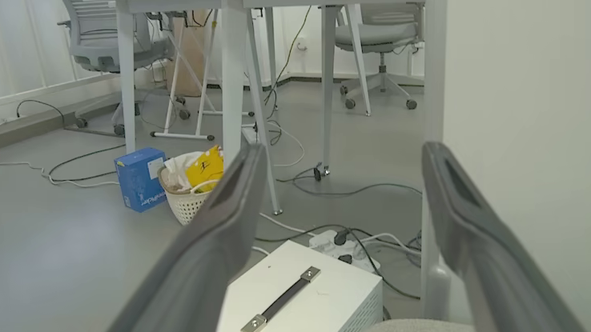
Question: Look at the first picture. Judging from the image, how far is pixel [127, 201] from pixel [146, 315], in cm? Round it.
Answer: 159

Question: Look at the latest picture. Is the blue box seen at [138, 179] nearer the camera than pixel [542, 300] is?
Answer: Nope.

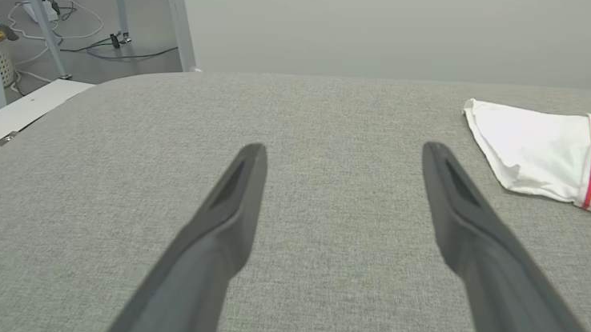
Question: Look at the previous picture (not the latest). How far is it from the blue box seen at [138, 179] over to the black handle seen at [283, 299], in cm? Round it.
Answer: 91

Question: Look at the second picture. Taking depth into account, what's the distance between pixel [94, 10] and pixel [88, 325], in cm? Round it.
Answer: 209

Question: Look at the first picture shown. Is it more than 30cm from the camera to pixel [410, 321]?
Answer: Yep.

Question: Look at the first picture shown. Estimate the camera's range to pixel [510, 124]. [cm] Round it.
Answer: 52

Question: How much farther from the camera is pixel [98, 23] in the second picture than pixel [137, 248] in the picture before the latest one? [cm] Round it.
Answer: 46

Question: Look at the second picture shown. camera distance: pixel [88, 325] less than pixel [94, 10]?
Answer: Yep.

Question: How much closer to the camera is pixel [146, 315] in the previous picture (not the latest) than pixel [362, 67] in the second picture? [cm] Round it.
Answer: 62

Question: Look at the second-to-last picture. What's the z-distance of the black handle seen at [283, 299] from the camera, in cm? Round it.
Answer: 77

